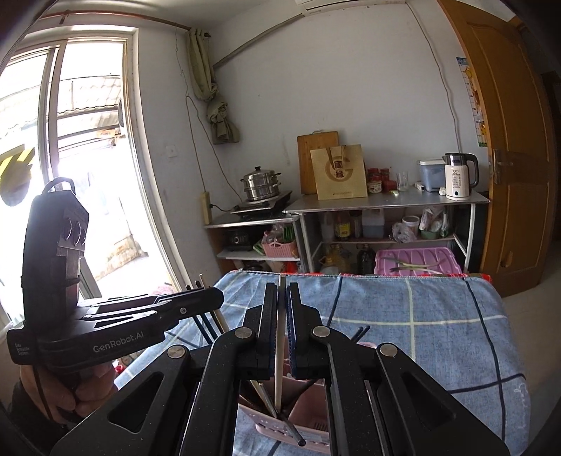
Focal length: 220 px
[INFO] farther target (the pink basket at (x=312, y=400), the spot at (x=359, y=104)): The spot at (x=359, y=104)
[INFO] the spot at (x=270, y=187) depth: 140 cm
[INFO] camera depth of the spot at (x=365, y=309): 41 cm
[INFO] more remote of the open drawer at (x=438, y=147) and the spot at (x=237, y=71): Not in this picture
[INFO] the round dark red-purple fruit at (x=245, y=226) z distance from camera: Round dark red-purple fruit not found
